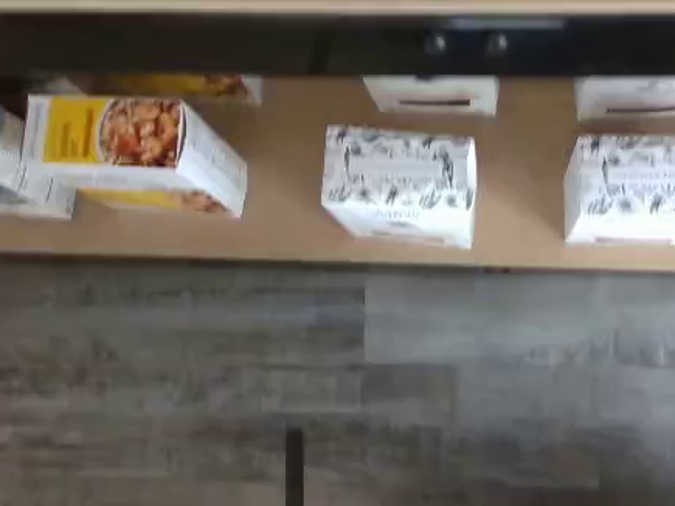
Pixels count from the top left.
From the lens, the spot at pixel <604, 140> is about 0.736 meters away.
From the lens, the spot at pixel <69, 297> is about 1.063 meters away.
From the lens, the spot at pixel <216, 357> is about 1.024 meters away.
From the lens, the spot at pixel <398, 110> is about 0.956 meters away.
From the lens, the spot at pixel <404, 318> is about 0.995 meters away.
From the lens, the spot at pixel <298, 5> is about 0.297 meters away.
